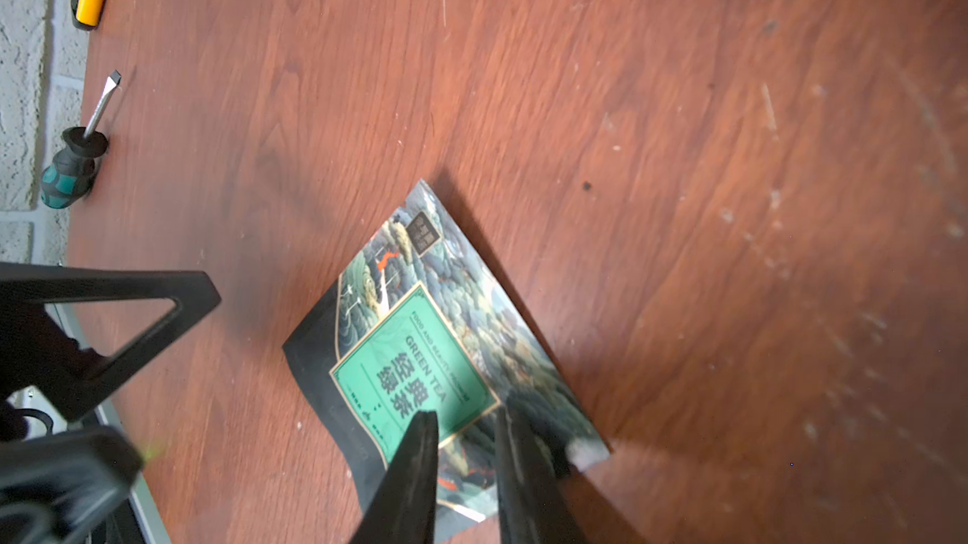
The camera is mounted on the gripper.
Test item: indicate whether the teal screwdriver @ x=69, y=174 is located left or right of the gripper. -> Left, I think.
If we only count the gripper's forward direction, how far is the teal screwdriver @ x=69, y=174 from the fingertips? (in cm) -> Still 23.5 centimetres.
